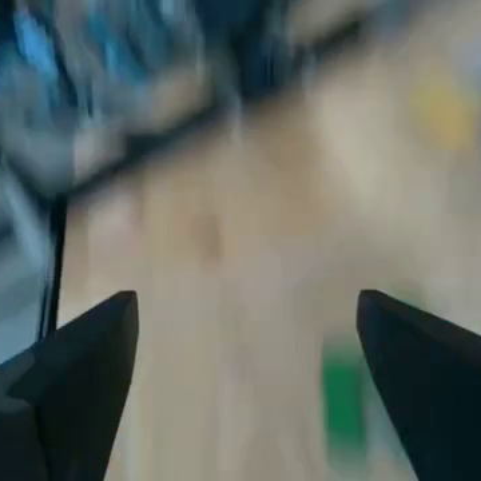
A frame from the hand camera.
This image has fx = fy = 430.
How far are you from the green block near column 344, row 390? Measure from the fingertips. I need it in inches.

9.2 inches.

